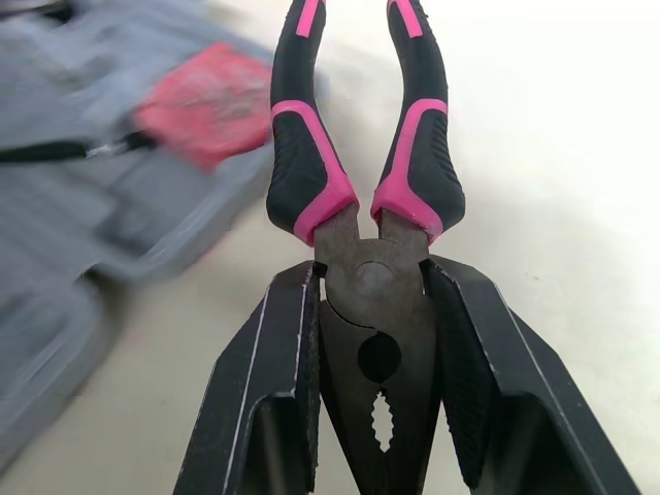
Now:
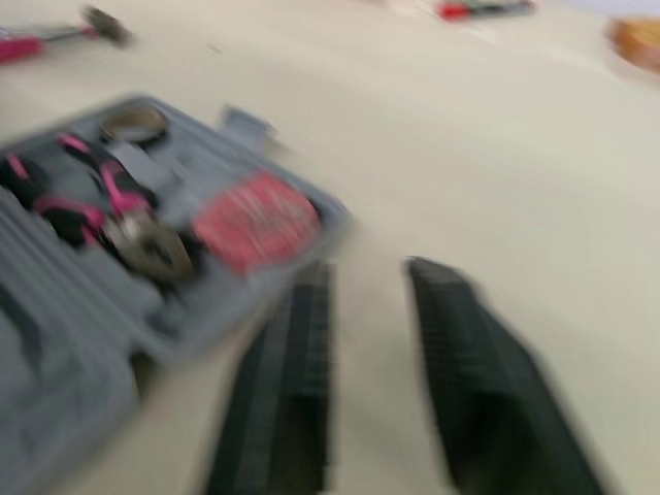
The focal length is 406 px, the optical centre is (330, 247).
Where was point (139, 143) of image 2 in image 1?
[46, 19]
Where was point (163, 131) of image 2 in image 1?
[74, 2]
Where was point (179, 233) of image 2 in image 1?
[123, 125]
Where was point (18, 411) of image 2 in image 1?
out of view
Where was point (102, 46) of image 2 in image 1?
out of view
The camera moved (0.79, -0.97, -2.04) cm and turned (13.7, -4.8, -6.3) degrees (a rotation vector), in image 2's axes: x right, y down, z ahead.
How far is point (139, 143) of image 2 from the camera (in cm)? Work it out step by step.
Match in image 1: (46, 19)
Lens distortion: small
Without the rotation = (46, 19) rotated by (-13.7, 4.8, 6.3) degrees = (136, 118)
Parallax in y = 118 - 143 = -25 px
Pixels from centre = 118 - 247 = -129 px
Depth = (focal length * move down - pixels from centre * move ahead) / parallax = (406 * (-0.97) - (-129) * (-2.04)) / (-25) = (-393.82 - 263.16) / (-25) = -656.98 / (-25) = 26.3 cm
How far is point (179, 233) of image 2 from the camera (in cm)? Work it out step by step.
Match in image 1: (123, 125)
Lens distortion: small
Without the rotation = (123, 125) rotated by (-13.7, 4.8, 6.3) degrees = (181, 210)
Parallax in y = 210 - 233 = -23 px
Pixels from centre = 210 - 247 = -37 px
Depth = (focal length * move down - pixels from centre * move ahead) / parallax = (406 * (-0.97) - (-37) * (-2.04)) / (-23) = (-393.82 - 75.48) / (-23) = -469.3 / (-23) = 20.4 cm
